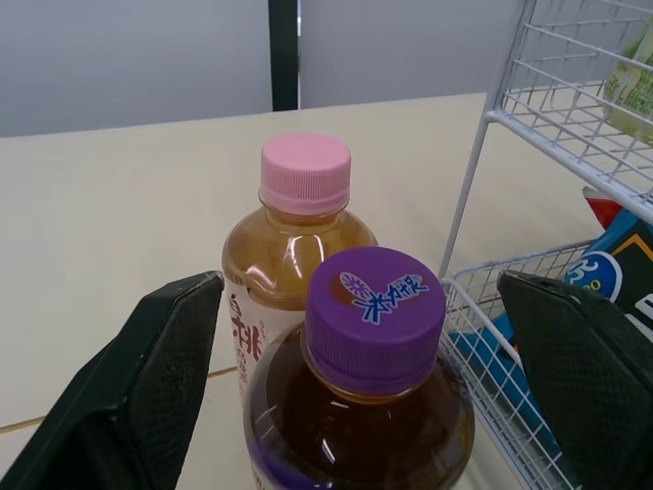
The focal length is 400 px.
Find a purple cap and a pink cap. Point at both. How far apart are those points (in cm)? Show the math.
Purple cap: pixel (374, 308), depth ≈ 7.4 cm
Pink cap: pixel (304, 165), depth ≈ 12.4 cm
Offset across the image ≈ 4.0 cm
Depth offset = 12.4 - 7.4 = 5.0 cm
Distance = √(offset across the image² + depth offset²) = √(4.0² + 5.0²) = 6.4 cm
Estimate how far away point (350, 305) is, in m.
0.07
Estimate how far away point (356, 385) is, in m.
0.07
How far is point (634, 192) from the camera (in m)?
0.13
